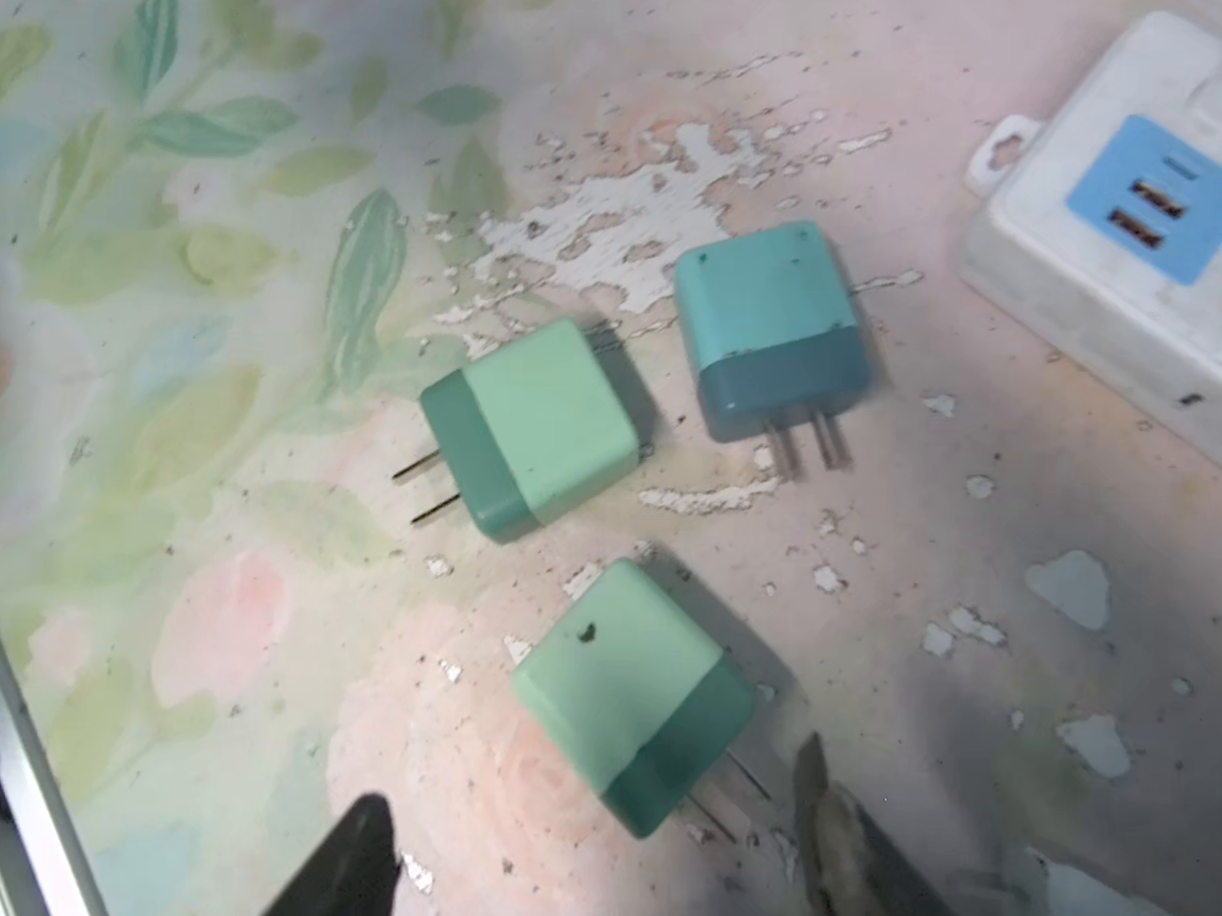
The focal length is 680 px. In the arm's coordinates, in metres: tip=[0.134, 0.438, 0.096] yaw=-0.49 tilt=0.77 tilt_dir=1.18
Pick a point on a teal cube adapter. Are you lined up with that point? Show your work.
Teal cube adapter: at (537, 438)
Where the gripper would land if lowered vertically: (608, 765)
Error right in the picture ≈ -0.017 m
Error up in the picture ≈ 0.070 m
Picture right, in the arm's axes = (cos(yaw), sin(yaw)) = (cos(-0.49), sin(-0.49)) = (0.882, -0.471)
Picture up, in the arm's axes = (-sin(yaw), cos(yaw)) = (0.471, 0.882)
Move = error right · picture right + error up · picture up = -0.017 · (0.882, -0.471) + 0.070 · (0.471, 0.882) = (0.018, 0.070) m
Target = tip + move = (0.134, 0.438) + (0.018, 0.070) = (0.152, 0.508) m
Distance to move = √(0.018² + 0.070²) = 0.072 m
Lined up (within 0.02 m)? 0.072 ≥ 0.02, so no
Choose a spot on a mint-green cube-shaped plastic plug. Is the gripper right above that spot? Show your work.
Mint-green cube-shaped plastic plug: at (631, 689)
Where the gripper would land if lowered vertically: (608, 765)
Error right in the picture ≈ 0.005 m
Error up in the picture ≈ 0.015 m
Picture right, in the arm's axes = (cos(yaw), sin(yaw)) = (cos(-0.49), sin(-0.49)) = (0.882, -0.471)
Picture up, in the arm's axes = (-sin(yaw), cos(yaw)) = (0.471, 0.882)
Move = error right · picture right + error up · picture up = 0.005 · (0.882, -0.471) + 0.015 · (0.471, 0.882) = (0.011, 0.011) m
Target = tip + move = (0.134, 0.438) + (0.011, 0.011) = (0.145, 0.449) m
Distance to move = √(0.011² + 0.011²) = 0.016 m
Lined up (within 0.02 m)? 0.016 < 0.02, so yes
